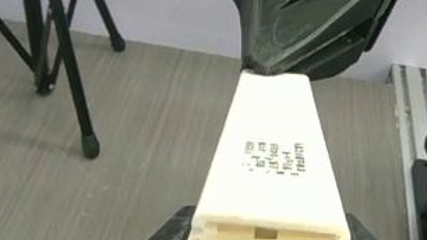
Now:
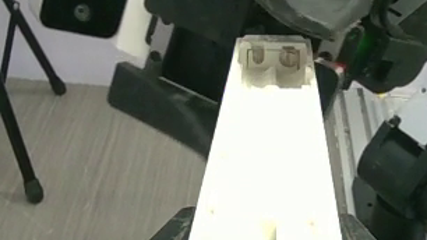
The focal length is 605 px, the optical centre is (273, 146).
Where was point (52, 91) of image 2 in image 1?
[111, 47]
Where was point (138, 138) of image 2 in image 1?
[196, 102]
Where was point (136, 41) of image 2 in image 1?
moved
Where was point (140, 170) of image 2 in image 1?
[196, 134]
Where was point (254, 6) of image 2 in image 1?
moved
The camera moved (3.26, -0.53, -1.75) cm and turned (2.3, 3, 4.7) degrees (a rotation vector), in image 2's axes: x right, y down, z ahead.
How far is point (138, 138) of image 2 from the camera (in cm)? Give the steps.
Match in image 1: (196, 102)
Lens distortion: small
Without the rotation = (196, 102) rotated by (-2.3, -3, -4.7) degrees = (161, 134)
Shift in x = 161 - 138 = 23 px
Pixels from centre = 161 - 273 = -112 px
Depth = (focal length × move right - pixels from centre × move ahead) / shift = (605 × 3.26 - (-112) × (-1.75)) / 23 = (1972.3 - 196) / 23 = 1776.3 / 23 = 77.2 cm
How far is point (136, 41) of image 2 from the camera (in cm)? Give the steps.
Match in image 1: it moved, so can't triangulate
Depth ≈ 29.4 cm
